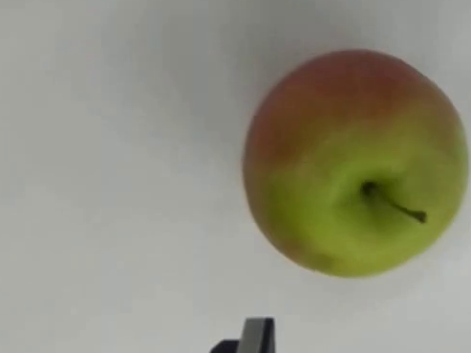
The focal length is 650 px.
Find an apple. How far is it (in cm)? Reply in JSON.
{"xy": [353, 162], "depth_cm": 16.9}
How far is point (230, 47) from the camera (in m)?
0.21
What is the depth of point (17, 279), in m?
0.23
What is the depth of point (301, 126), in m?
0.17
